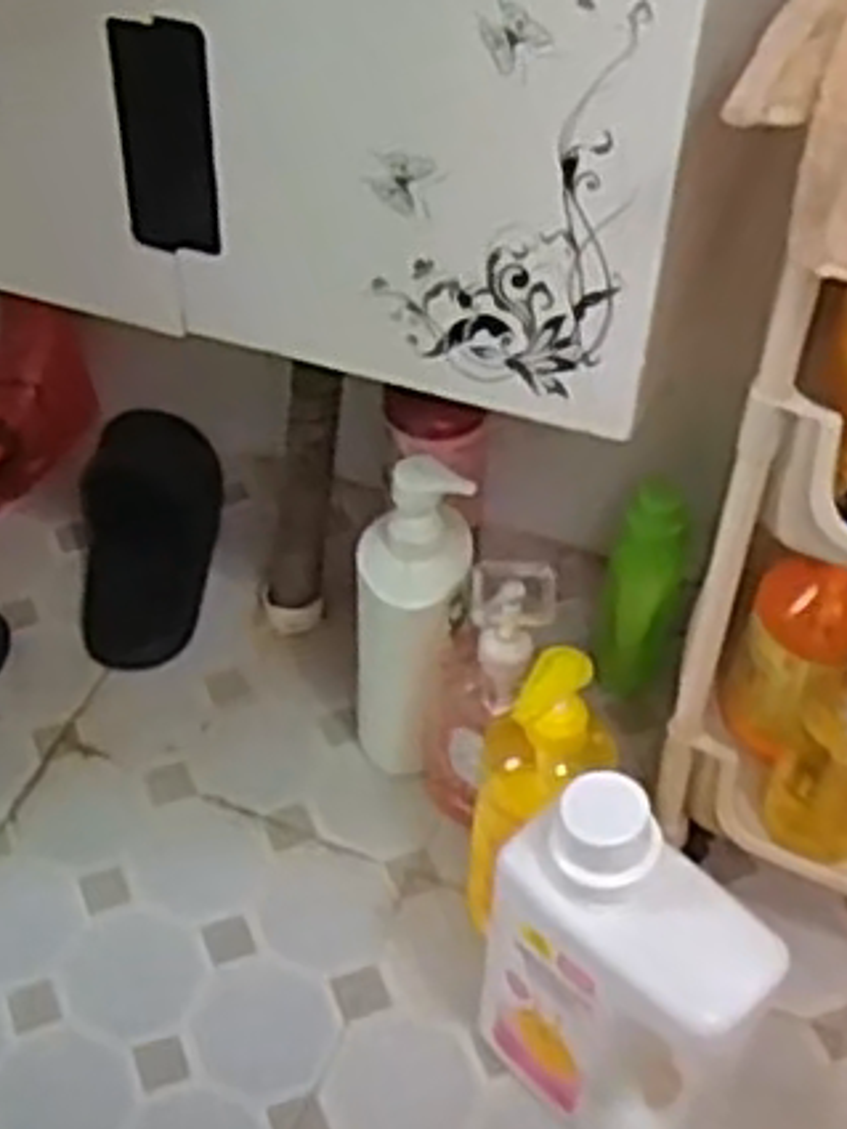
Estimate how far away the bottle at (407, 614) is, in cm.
102.5
